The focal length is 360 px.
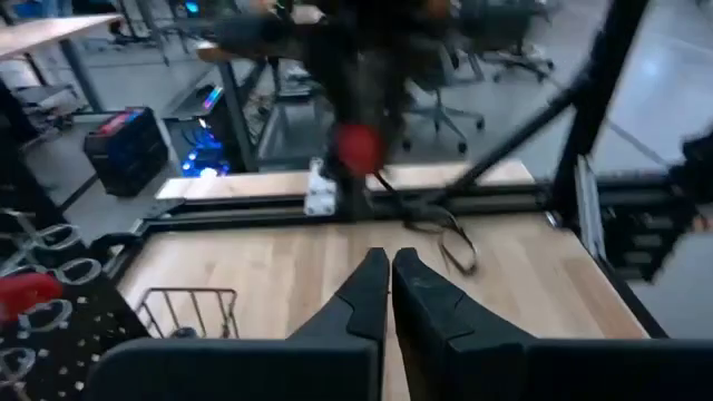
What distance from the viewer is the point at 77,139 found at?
9.865ft

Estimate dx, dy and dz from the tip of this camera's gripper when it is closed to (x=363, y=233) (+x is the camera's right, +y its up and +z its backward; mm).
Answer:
(-2, -32, -508)

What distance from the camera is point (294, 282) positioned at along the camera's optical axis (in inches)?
21.14

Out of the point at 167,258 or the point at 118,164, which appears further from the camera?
the point at 118,164

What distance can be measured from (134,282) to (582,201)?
0.713 metres

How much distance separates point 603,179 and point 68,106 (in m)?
4.228

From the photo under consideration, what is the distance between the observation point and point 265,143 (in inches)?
93.17

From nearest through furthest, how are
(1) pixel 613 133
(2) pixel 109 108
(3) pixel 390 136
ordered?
(3) pixel 390 136
(1) pixel 613 133
(2) pixel 109 108

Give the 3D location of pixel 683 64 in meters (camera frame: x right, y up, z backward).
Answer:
(3.190, 1.371, -3.513)

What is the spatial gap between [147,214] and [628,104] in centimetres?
351.1

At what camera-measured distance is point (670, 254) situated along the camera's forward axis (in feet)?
2.171

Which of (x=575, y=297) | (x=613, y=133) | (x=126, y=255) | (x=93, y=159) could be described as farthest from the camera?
(x=613, y=133)

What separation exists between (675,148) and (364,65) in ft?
9.642

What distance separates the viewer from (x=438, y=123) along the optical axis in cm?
273.8

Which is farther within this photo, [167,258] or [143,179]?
[143,179]

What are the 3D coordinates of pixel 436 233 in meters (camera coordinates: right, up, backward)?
(0.130, -0.050, -0.606)

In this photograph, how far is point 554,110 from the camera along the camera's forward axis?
52.1 cm

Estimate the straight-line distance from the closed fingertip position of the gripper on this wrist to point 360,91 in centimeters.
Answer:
12.7

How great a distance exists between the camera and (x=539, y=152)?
2349mm

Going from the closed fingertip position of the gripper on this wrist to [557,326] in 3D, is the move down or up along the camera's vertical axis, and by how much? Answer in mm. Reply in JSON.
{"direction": "down", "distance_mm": 137}

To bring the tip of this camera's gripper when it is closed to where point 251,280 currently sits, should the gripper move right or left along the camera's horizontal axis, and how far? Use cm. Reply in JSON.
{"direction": "left", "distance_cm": 17.2}

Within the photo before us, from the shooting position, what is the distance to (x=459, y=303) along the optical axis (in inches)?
2.77

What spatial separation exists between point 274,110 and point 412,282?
9.640ft

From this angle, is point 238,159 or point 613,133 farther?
point 613,133

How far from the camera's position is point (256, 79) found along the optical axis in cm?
238.4

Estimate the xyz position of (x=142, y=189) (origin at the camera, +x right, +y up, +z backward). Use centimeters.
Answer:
(-137.8, 8.7, -227.9)

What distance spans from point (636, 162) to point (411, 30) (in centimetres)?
269.3
